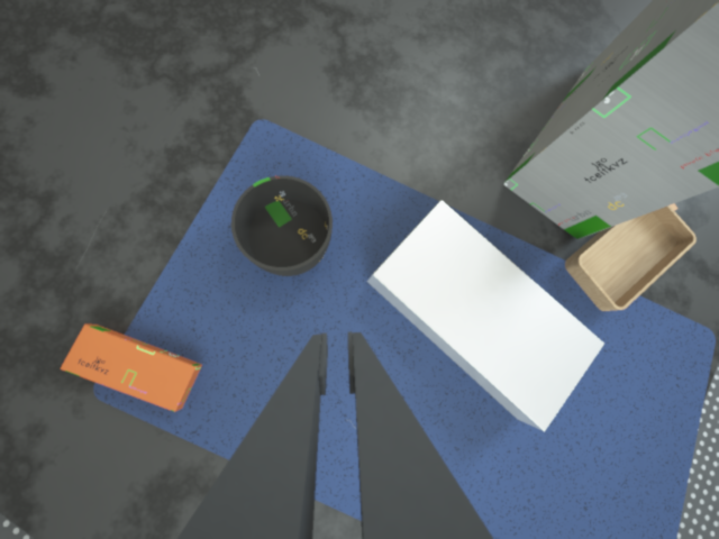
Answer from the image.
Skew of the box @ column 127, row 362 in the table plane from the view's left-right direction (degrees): 21
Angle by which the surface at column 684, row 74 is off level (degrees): 90
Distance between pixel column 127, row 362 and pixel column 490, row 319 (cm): 27.2
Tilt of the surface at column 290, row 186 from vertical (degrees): 2
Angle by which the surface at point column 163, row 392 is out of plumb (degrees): 90
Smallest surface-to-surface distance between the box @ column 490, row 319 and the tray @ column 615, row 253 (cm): 4.3
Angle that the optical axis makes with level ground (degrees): 78
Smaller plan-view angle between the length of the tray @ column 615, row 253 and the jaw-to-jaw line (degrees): 34
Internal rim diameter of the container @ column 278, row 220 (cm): 7.0
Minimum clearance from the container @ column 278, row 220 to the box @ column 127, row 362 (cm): 8.6
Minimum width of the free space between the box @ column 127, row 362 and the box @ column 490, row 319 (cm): 14.7
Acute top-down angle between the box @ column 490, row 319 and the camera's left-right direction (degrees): 42
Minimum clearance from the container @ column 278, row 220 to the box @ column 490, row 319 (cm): 4.1
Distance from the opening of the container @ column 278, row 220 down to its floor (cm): 3.6
